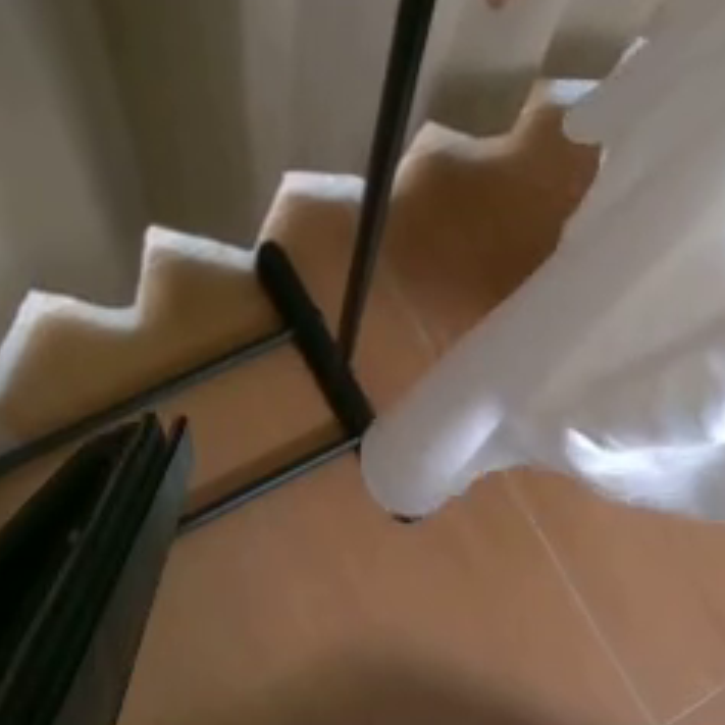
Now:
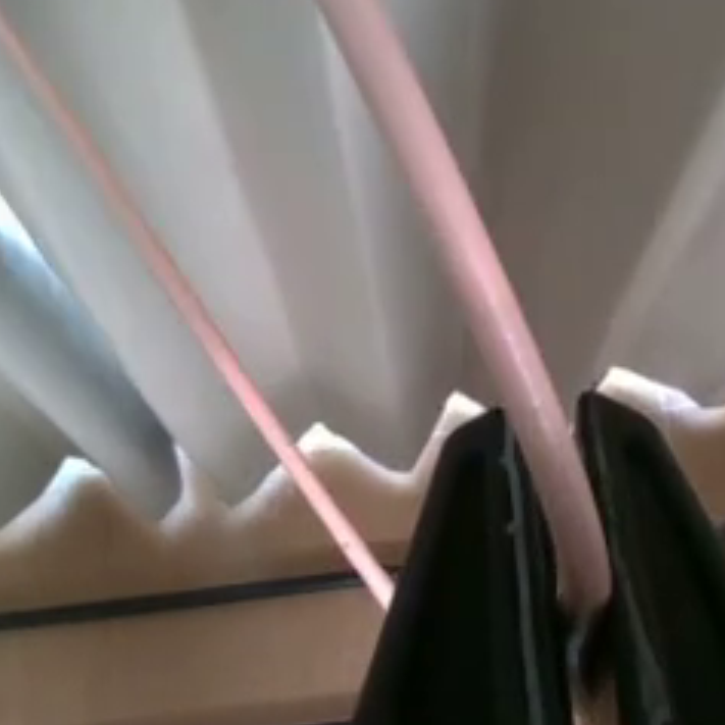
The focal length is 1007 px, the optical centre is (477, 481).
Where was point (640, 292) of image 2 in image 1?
[261, 29]
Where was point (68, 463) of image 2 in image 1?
out of view
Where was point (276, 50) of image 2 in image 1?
out of view
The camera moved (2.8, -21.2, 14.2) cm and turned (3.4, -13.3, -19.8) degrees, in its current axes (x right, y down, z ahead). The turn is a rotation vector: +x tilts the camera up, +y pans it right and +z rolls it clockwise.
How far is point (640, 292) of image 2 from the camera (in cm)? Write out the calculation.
Match in image 1: (261, 29)
Lens distortion: small
Corrected for the turn = (261, 29) rotated by (-3.4, 13.3, 19.8) degrees = (646, 95)
Disparity in y = 95 − 292 = -197 px
Pixels from centre = 95 − 481 = -386 px
Depth = (focal length × move down − pixels from centre × move ahead) ÷ disparity = (1007 × (-21.2) − (-386) × 14.2) ÷ (-197) = (-21348.4 − (-5481.2)) ÷ (-197) = -15867.2 ÷ (-197) = 80.5 cm
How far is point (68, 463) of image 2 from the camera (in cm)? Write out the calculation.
Match in image 1: out of view, so can't triangulate
Estimated depth ≈ 117.0 cm
